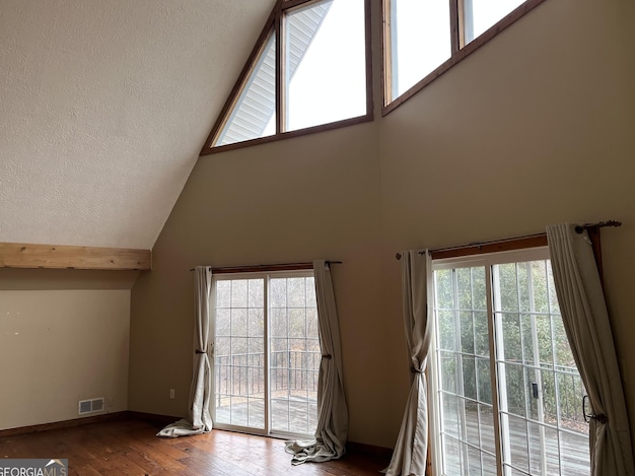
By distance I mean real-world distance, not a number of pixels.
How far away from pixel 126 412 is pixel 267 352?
240 centimetres

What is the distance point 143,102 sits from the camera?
5114mm

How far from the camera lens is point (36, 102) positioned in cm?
444

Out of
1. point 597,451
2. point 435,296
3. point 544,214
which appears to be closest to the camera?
point 597,451

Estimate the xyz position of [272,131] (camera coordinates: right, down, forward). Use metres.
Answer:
(-0.52, -1.23, 5.62)

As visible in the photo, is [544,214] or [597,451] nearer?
[597,451]

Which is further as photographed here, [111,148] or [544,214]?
[111,148]

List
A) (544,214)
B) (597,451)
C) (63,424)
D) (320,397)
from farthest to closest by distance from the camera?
1. (63,424)
2. (320,397)
3. (544,214)
4. (597,451)

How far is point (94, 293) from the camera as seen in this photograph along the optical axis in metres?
6.32

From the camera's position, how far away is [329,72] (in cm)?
530

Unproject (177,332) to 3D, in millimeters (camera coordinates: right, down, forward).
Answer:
(-1750, 1175, 6082)

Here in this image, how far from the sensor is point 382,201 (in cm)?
476

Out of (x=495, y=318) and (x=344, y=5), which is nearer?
(x=495, y=318)

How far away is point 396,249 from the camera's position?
15.0 ft

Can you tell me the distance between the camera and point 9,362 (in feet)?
18.7

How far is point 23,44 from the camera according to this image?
4.08 meters

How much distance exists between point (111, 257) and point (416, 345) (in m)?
3.98

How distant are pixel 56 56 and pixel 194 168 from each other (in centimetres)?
210

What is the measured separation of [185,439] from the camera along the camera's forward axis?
528 cm

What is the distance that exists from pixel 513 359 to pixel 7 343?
551 cm

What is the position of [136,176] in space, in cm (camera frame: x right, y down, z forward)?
(-210, -72, 567)

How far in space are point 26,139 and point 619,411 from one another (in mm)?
5130

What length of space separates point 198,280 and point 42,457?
2322 mm
